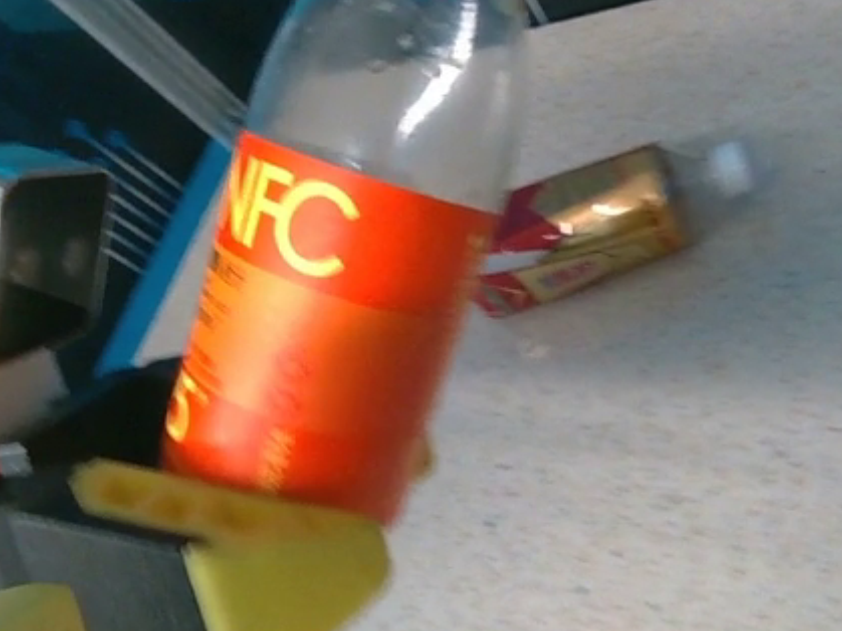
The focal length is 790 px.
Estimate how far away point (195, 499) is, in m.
0.152
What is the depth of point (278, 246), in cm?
15.2
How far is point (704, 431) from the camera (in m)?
0.418
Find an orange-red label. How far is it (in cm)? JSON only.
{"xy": [342, 272], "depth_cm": 15.1}
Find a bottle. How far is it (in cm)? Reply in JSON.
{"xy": [378, 147], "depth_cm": 15.0}
